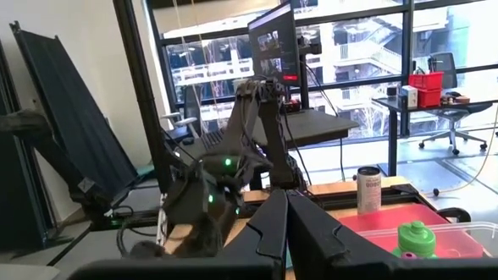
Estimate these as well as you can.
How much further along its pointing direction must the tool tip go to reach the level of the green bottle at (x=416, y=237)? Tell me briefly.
The approach depth from the fingertips to the green bottle at (x=416, y=237) is about 8.7 in.
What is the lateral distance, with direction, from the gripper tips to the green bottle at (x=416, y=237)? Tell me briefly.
Laterally, the green bottle at (x=416, y=237) lies away from the gripper tips by 8.0 in right.
